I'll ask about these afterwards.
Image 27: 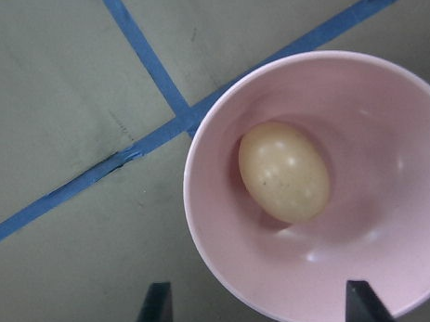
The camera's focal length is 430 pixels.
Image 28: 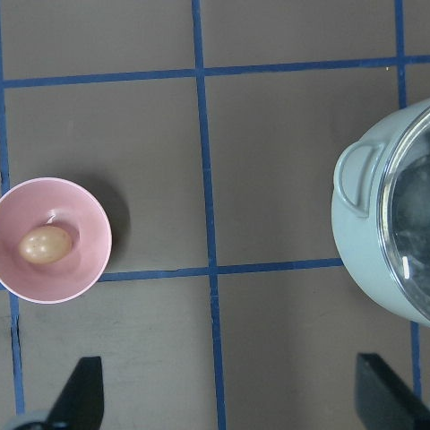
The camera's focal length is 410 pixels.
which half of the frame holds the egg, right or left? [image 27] Right.
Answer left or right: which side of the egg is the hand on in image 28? Right.
